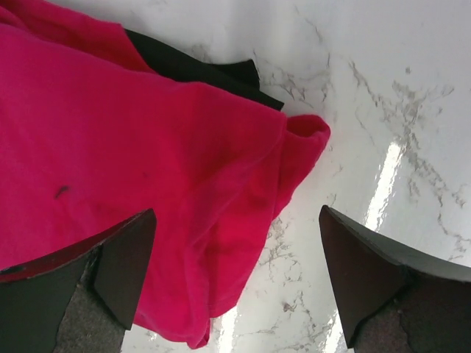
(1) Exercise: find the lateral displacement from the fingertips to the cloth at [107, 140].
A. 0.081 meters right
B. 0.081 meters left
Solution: B
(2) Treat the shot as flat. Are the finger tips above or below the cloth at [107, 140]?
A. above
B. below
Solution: B
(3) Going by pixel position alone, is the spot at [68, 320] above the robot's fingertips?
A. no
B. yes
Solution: A
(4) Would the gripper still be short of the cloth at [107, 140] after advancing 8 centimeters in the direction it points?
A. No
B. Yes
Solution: A
